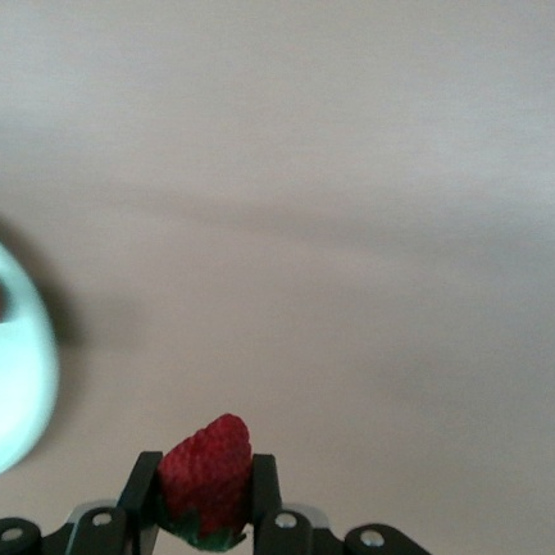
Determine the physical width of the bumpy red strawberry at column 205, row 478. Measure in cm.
Around 2.6 cm.
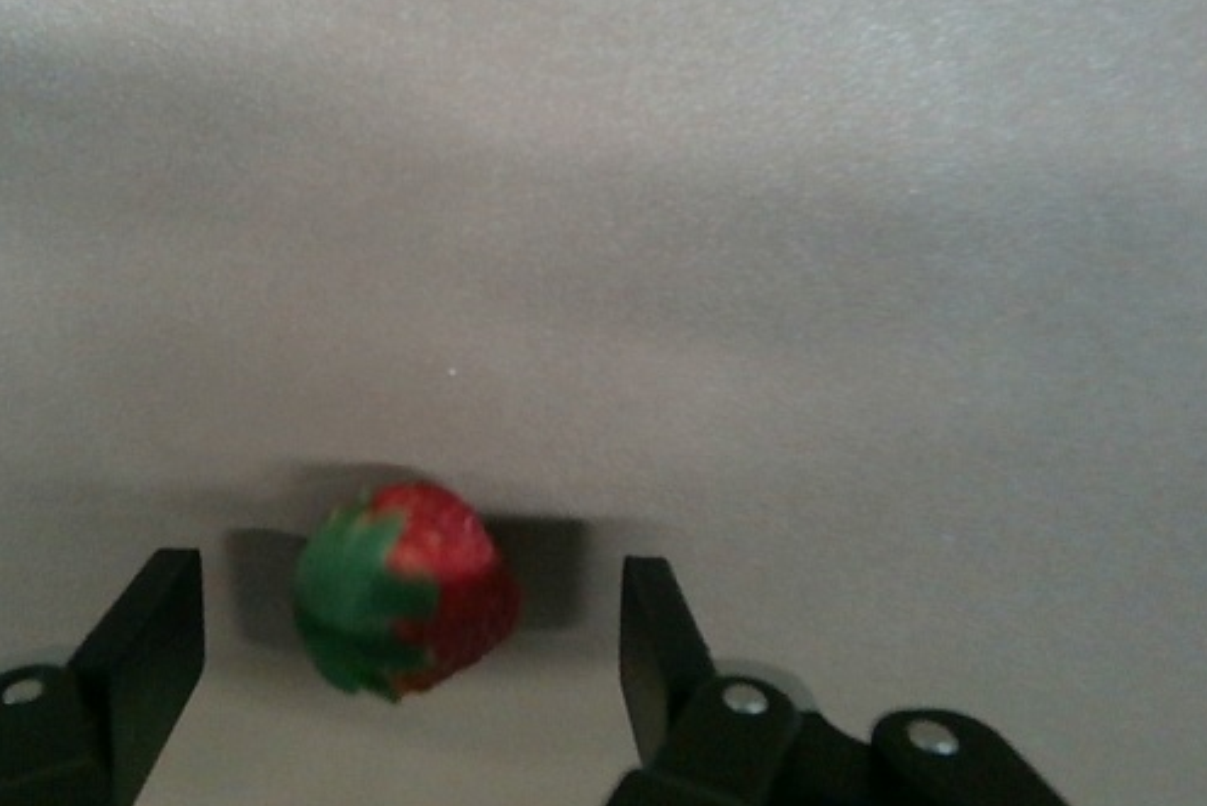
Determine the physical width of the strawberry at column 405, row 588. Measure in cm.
Around 3.3 cm.
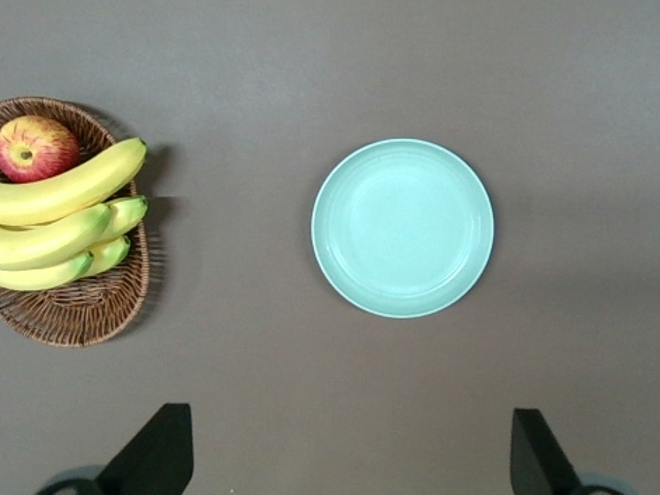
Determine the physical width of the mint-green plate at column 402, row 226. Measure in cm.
Around 20.0 cm.
